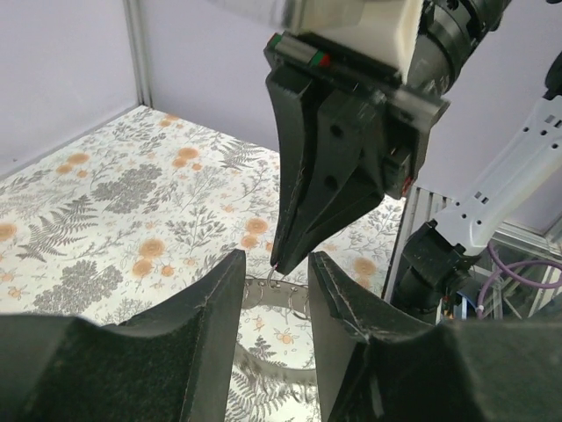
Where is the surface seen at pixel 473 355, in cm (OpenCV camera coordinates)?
(1.8, 1.3, 3.2)

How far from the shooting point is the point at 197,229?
1.957 ft

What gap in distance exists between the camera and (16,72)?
0.614 m

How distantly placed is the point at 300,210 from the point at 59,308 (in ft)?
1.440

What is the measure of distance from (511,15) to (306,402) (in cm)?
65.9

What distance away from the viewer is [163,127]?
0.823 metres

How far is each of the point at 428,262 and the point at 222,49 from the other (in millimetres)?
630

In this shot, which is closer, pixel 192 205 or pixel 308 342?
pixel 308 342

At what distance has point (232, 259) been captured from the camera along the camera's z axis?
129mm

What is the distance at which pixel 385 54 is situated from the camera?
0.120m

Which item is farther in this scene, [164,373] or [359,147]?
[359,147]

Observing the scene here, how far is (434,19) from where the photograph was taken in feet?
0.498

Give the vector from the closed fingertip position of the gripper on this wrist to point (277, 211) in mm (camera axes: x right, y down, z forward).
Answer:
(-6, -26, 509)

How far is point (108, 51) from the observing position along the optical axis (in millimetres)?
775

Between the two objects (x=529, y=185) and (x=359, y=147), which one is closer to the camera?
(x=359, y=147)

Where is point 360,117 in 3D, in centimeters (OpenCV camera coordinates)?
(2.9, -3.7, 12.8)

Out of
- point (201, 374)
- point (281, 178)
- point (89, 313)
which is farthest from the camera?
point (89, 313)

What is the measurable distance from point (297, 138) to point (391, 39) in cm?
5.9

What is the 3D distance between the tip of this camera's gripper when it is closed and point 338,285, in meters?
0.052

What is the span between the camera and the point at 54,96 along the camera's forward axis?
0.695 m

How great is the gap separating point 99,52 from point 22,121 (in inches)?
9.11

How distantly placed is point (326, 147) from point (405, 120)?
0.111 feet

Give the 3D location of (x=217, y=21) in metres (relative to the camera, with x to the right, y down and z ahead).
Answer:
(-0.142, -0.418, 0.730)

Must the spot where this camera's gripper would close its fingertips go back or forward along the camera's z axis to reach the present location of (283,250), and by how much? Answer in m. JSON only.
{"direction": "forward", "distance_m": 0.056}

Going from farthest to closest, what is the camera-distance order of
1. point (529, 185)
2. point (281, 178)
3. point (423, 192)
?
point (423, 192), point (529, 185), point (281, 178)

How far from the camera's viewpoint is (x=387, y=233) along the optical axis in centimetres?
65.5

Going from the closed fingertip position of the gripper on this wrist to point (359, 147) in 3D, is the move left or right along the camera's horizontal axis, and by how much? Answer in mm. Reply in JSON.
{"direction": "right", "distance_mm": 35}
